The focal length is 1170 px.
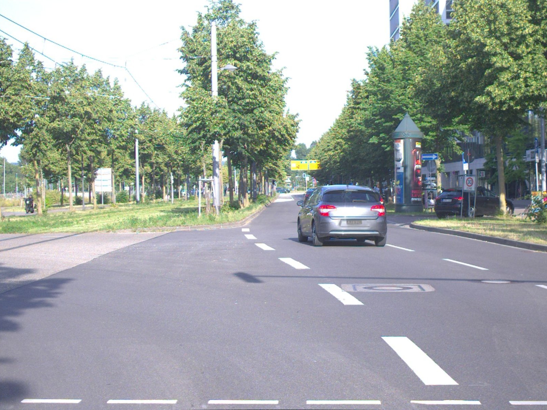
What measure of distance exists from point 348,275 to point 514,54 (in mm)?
18746

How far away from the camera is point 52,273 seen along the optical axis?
19.6 metres

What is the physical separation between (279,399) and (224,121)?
4017 centimetres

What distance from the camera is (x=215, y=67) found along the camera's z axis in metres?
57.5

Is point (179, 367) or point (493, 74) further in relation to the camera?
point (493, 74)

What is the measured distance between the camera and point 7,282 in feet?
58.7

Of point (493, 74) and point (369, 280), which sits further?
point (493, 74)

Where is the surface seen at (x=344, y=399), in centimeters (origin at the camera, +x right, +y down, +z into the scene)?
(51, 139, 842)

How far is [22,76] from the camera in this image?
189 ft

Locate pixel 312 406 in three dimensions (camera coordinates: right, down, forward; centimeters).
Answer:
(27, 139, 814)

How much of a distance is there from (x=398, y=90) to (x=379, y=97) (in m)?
12.3

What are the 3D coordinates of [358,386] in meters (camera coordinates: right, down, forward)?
(0.64, 1.36, 8.84)

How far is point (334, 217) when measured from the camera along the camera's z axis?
87.8 feet

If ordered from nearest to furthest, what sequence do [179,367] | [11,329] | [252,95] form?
[179,367] → [11,329] → [252,95]

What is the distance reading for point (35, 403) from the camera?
8233mm

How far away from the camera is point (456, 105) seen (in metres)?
47.5

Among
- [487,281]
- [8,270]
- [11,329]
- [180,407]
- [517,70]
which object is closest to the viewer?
[180,407]

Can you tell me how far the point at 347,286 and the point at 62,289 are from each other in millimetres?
4192

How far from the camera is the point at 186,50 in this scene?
58814mm

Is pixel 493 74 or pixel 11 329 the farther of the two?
pixel 493 74

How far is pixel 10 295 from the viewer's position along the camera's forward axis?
15675 millimetres

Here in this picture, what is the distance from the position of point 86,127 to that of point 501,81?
46.1 meters

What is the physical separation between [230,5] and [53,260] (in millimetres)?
37751
